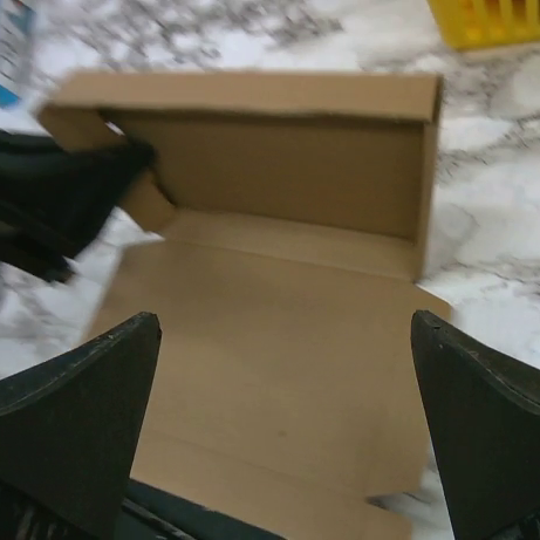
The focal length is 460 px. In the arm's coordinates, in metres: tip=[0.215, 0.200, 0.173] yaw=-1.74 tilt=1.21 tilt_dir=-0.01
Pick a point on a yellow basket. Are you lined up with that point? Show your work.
Yellow basket: at (479, 12)
Where the gripper would land if it went straight down: (390, 362)
Gap right in the picture ≈ 0.081 m
Gap up in the picture ≈ 0.203 m
Picture right, in the arm's axes = (cos(yaw), sin(yaw)) = (cos(-1.74), sin(-1.74)) = (-0.168, -0.986)
Picture up, in the arm's axes = (-sin(yaw), cos(yaw)) = (0.986, -0.168)
Move = gap right × picture right + gap up × picture up = 0.081 × (-0.168, -0.986) + 0.203 × (0.986, -0.168) = (0.187, -0.114) m
New position = tip + move = (0.215, 0.200) + (0.187, -0.114) = (0.402, 0.086) m
Distance to move = √(0.187² + (-0.114)²) = 0.219 m
Lined up (within 0.02 m)? 0.219 ≥ 0.02, so no
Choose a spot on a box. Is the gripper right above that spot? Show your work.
Box: at (287, 193)
Where the gripper would land if it went straight down: (390, 362)
Gap right in the picture ≈ -0.054 m
Gap up in the picture ≈ 0.112 m
Picture right, in the arm's axes = (cos(yaw), sin(yaw)) = (cos(-1.74), sin(-1.74)) = (-0.168, -0.986)
Picture up, in the arm's axes = (-sin(yaw), cos(yaw)) = (0.986, -0.168)
Move = gap right × picture right + gap up × picture up = -0.054 × (-0.168, -0.986) + 0.112 × (0.986, -0.168) = (0.120, 0.034) m
New position = tip + move = (0.215, 0.200) + (0.120, 0.034) = (0.335, 0.234) m
Distance to move = √(0.120² + 0.034²) = 0.125 m
Lined up (within 0.02 m)? 0.125 ≥ 0.02, so no
